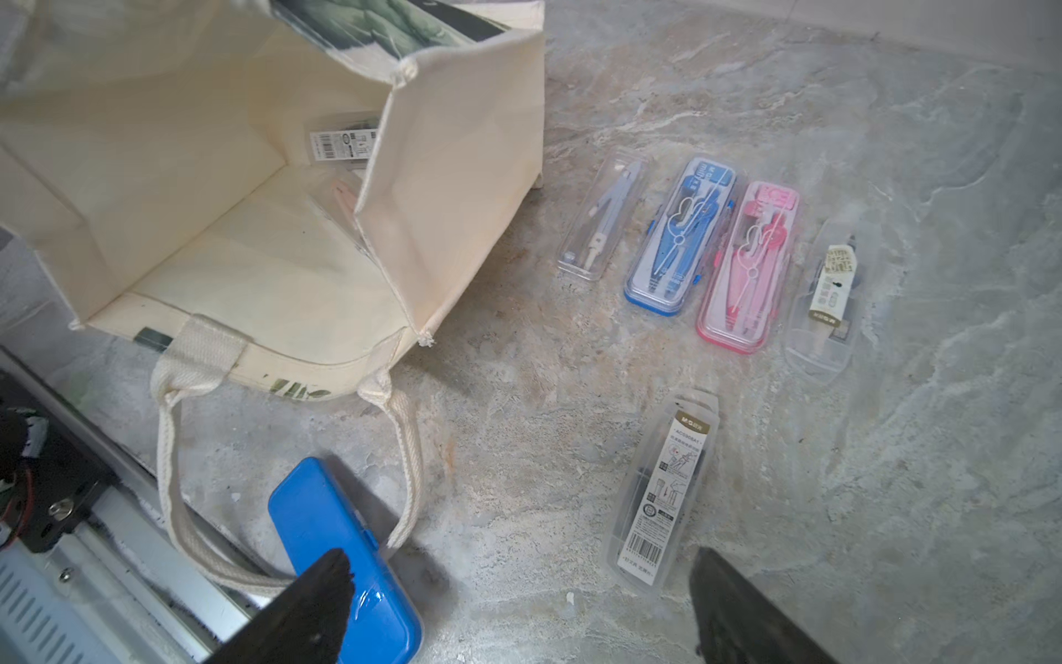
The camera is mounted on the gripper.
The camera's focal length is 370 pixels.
### will need to grip the blue-lidded case seen at (695,213), how wide is it
(Unit: centimetres) No need to be exact. Answer in a sentence.
I'd put it at 5 cm.

### What is the depth value of the blue case seen at (318,524)? (Unit: centimetres) No need to be exact. Tell me briefly.
Roughly 27 cm from the viewpoint.

### What distance separates the blue-lidded case seen at (695,213) from the camera? (Unit: centimetres) No need to be exact. Answer in a sentence.
Its depth is about 33 cm.

